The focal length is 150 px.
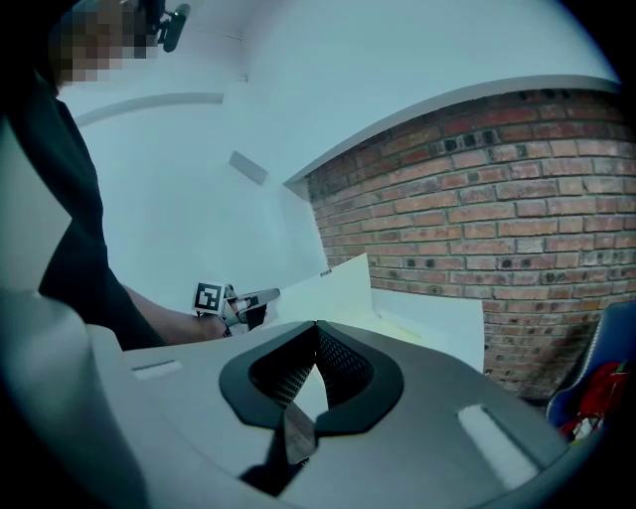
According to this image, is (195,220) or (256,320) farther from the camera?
(195,220)

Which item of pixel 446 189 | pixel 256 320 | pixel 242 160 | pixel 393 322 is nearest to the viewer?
pixel 256 320

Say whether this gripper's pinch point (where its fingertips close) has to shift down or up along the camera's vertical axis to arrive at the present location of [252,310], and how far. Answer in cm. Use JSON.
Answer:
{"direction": "down", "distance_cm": 8.9}

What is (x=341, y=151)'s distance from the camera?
1.822 ft

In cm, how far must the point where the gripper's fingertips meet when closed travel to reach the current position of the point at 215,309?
25.4

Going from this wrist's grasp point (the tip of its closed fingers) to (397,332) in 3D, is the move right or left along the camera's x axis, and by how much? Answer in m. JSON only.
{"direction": "right", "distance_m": 0.278}

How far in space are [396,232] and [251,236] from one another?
2.396 ft

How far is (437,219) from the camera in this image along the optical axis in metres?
0.45

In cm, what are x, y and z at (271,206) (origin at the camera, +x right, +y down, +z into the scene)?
(-26.6, -25.6, 81.9)

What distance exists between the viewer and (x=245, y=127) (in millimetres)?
629

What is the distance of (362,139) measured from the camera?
475 mm

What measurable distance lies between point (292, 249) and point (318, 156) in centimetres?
49.2

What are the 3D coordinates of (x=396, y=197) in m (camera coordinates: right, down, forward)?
(0.309, -0.213, 0.537)

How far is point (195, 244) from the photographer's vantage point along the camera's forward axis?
0.62 metres

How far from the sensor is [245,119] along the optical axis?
2.044 feet

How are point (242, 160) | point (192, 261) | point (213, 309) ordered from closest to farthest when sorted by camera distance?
point (213, 309) < point (192, 261) < point (242, 160)

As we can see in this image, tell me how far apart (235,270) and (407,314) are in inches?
33.03

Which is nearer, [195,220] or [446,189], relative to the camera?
[446,189]

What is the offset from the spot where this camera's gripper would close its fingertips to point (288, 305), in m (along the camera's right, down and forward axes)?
(-0.069, 0.089, 0.265)

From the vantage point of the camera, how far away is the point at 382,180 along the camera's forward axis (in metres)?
0.55

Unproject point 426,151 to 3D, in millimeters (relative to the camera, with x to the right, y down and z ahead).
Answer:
(377, -344, 394)

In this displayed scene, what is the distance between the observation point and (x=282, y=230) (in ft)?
2.62

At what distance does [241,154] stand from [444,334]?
1.12 metres

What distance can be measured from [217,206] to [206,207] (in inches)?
2.25

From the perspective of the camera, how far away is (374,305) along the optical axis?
0.62 metres

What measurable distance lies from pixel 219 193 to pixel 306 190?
0.50m

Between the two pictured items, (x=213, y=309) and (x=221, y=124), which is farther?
(x=221, y=124)
